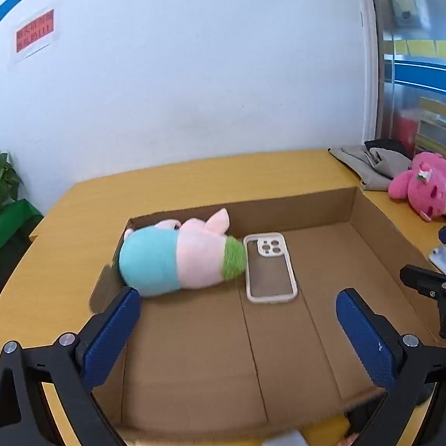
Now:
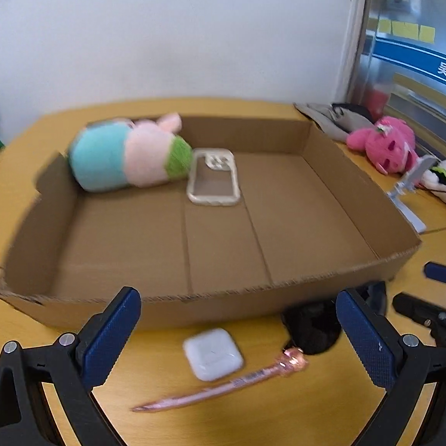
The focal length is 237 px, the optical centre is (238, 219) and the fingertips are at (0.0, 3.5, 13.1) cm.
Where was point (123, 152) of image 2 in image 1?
[175, 262]
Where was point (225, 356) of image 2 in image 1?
out of view
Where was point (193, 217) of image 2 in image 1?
[254, 317]
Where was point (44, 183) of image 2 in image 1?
[97, 299]
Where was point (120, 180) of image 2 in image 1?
[175, 286]
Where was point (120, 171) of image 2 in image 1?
[175, 280]
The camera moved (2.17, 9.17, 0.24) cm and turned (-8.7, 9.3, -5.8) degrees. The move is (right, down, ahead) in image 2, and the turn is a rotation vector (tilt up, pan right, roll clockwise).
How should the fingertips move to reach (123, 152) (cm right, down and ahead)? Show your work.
In image 1: (175, 262)
Lens distortion: too large to triangulate
Depth by eye: about 28.3 cm
Right of the camera: about -15.5 cm
Down from the camera: about -9.0 cm
From the fingertips = (right, down, depth) - fingertips = (-15.5, -9.0, 28.3) - (0.0, 3.5, 13.1) = (-15.5, -12.5, 15.2) cm
Would the fingertips close on that exact spot? no
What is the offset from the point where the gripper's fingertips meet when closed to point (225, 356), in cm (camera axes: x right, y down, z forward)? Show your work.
In image 1: out of view, so can't triangulate
Depth by eye: about 17.1 cm
Right of the camera: about -1.1 cm
Down from the camera: about 11.2 cm
From the fingertips = (right, down, depth) - fingertips = (-1.1, 11.2, 17.1) - (0.0, 3.5, 13.1) = (-1.1, 7.7, 4.0) cm
Would the fingertips close on that exact spot? no
